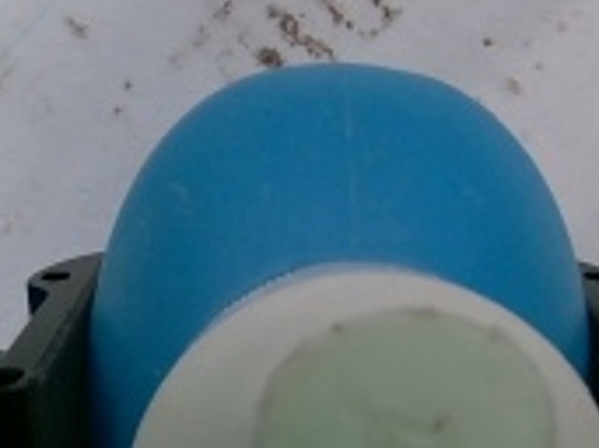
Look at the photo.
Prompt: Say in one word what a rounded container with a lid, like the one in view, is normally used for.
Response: Storage

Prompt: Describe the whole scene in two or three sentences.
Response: A rounded blue object with a white, round, cap-like top fills most of the view, and the top has a pale green circle on it. Dark gripper parts show at the left and right edges. Behind it is a whitish surface scattered with brown specks and marks.

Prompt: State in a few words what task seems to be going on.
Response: Gripping a blue container

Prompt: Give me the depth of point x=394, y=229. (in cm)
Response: About 8.2 cm

